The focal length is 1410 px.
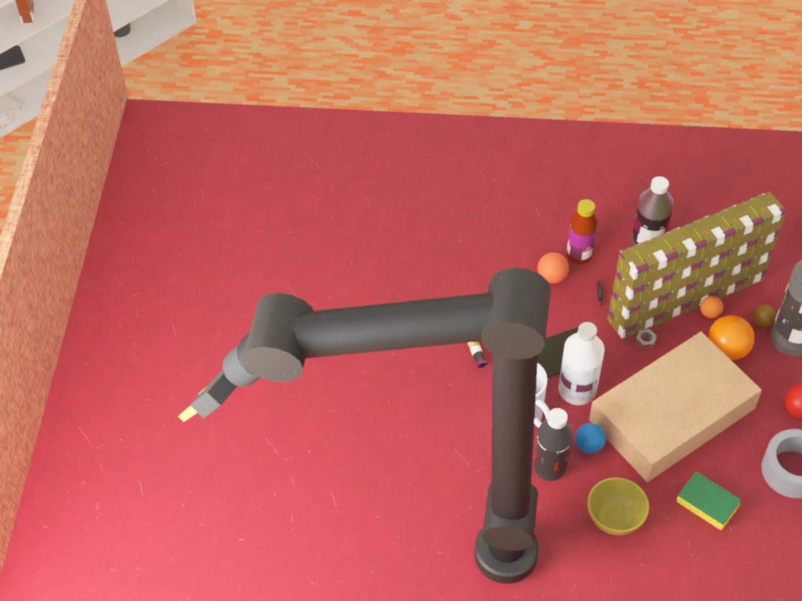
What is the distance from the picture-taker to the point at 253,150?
2808 mm

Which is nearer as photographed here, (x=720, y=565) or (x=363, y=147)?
(x=720, y=565)

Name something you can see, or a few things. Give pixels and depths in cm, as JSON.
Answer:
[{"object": "ball", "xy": [553, 268], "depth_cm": 256.1}, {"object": "bowl", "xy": [617, 505], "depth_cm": 232.4}]

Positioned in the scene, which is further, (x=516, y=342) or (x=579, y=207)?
(x=579, y=207)

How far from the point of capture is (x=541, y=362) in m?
2.49

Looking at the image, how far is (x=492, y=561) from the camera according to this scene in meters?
2.23

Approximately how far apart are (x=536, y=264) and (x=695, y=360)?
368 millimetres

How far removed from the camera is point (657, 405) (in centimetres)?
237.2

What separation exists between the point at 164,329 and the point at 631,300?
837 mm

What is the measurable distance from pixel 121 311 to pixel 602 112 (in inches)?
69.40

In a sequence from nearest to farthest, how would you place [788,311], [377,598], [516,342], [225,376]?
[516,342]
[225,376]
[377,598]
[788,311]

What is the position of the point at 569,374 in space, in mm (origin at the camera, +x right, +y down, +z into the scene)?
(286, 125, 2385)

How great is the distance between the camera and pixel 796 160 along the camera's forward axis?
9.115 feet

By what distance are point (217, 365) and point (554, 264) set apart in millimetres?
634

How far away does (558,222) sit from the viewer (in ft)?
8.83

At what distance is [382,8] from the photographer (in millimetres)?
4129

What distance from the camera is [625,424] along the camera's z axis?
2.35m

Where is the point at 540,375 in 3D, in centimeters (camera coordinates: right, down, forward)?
(23.5, 12.6, 238.4)
